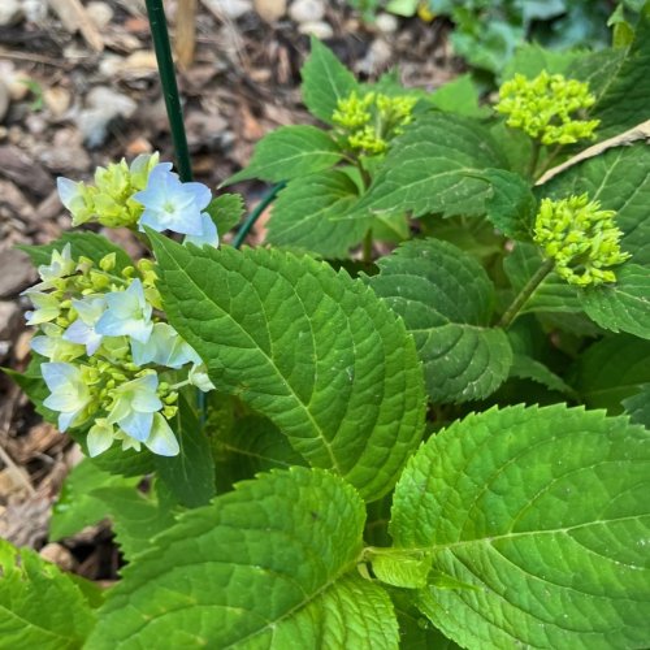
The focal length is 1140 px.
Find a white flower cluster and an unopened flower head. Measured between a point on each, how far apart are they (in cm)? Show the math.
White flower cluster: at (118, 328), depth ≈ 43.2 cm
Unopened flower head: at (547, 108), depth ≈ 55.8 cm
Gap across the image ≈ 21.5 cm
Depth gap = 55.8 − 43.2 = 12.6 cm
Straight-line distance = √(gap across the image² + depth gap²) = √(21.5² + 12.6²) = 24.9 cm
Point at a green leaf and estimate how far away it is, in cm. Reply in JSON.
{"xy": [303, 355], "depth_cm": 45.4}
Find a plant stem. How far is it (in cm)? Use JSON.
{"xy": [525, 294], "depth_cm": 55.0}
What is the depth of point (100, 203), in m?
0.464
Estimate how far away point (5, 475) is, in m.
0.698
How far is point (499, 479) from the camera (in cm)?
44.0
